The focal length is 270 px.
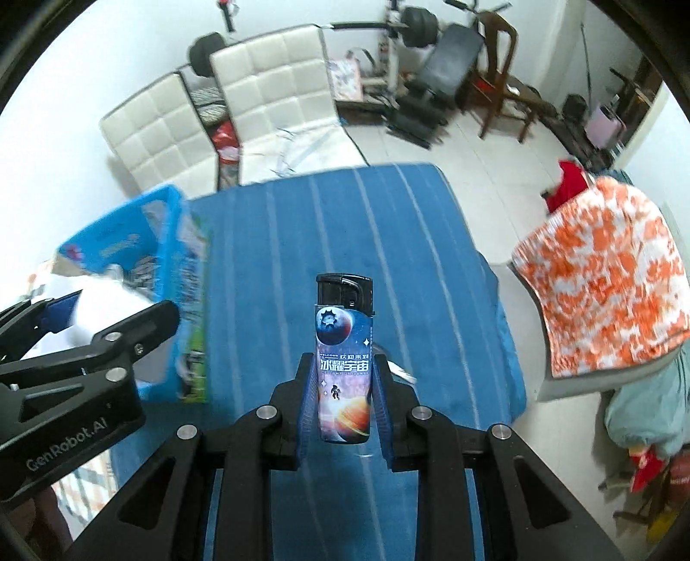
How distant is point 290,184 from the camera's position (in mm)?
389

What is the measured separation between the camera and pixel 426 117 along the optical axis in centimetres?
123.8

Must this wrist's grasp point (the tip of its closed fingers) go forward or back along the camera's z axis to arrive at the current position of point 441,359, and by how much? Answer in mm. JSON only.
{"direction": "forward", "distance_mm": 159}

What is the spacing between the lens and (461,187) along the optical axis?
1286 millimetres

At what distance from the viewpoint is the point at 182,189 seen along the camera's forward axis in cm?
85.3

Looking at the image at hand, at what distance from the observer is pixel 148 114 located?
2.049ft

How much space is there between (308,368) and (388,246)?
0.262 m

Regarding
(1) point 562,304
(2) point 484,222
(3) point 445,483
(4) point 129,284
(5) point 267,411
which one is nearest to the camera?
(3) point 445,483

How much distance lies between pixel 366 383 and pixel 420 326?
0.679ft

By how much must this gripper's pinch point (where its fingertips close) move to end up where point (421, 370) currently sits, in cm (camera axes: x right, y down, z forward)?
(9.0, 5.2, 15.7)

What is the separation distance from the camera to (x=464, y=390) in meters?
0.272

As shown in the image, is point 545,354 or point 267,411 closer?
point 267,411

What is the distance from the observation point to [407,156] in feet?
4.555

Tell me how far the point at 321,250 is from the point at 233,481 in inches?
12.38

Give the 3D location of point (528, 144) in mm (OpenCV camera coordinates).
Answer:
(1438, -1146, 1438)

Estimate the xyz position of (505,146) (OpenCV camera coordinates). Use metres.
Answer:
(1.169, -1.047, 1.421)

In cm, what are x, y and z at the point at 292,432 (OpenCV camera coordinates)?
(-1.5, 4.2, 7.0)

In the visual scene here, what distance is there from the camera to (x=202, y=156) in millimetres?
871

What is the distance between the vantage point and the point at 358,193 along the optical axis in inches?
14.68

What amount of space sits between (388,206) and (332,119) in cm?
79.1

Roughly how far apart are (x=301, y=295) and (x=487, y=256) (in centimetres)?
111.2

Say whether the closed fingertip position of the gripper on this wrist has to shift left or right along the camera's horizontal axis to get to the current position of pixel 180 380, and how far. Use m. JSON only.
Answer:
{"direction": "left", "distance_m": 0.169}

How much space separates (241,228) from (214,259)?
61mm

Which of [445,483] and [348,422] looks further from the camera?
[348,422]

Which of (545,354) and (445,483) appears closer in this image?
(445,483)

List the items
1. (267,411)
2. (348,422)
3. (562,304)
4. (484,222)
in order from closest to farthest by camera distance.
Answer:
(267,411) < (348,422) < (562,304) < (484,222)

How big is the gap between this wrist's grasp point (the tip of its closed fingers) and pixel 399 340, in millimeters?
183
